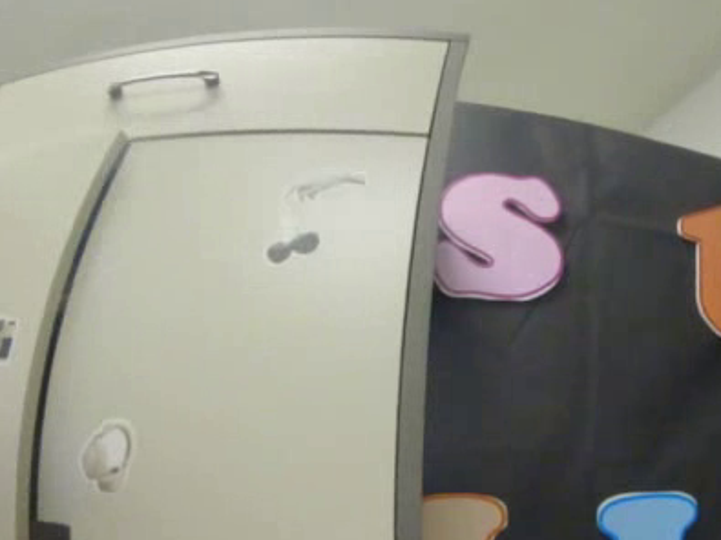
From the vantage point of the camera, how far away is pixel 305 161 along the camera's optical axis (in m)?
0.456

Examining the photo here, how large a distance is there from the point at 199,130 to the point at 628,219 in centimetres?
64.5

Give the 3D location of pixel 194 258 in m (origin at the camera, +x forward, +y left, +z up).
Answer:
(0.419, 0.122, 0.016)

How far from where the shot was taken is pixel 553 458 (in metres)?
0.678

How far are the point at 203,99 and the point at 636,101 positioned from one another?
1.929 metres

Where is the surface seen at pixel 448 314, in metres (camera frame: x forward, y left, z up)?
(0.777, -0.118, -0.068)

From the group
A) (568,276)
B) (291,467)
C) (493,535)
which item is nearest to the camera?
(291,467)

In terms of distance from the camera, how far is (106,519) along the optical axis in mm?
337

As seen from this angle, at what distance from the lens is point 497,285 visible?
77.9 centimetres

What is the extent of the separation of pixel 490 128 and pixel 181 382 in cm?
72.7

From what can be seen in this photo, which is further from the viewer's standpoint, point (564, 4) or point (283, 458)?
point (564, 4)

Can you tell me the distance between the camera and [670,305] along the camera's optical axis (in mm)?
757

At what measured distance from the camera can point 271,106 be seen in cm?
49.2

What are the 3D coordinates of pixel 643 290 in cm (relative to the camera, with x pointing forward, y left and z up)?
(77.2, -40.1, -2.2)

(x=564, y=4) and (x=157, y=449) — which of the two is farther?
(x=564, y=4)

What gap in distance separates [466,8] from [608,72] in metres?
0.577

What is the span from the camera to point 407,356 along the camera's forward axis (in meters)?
0.368

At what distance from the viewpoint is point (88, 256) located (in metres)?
0.431

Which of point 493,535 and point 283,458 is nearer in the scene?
point 283,458

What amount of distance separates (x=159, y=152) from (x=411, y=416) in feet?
1.083

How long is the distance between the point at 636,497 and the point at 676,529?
0.083 metres

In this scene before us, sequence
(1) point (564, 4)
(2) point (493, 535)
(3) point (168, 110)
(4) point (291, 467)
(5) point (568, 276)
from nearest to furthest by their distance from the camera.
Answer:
(4) point (291, 467), (3) point (168, 110), (2) point (493, 535), (5) point (568, 276), (1) point (564, 4)

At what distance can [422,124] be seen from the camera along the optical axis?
1.547 ft
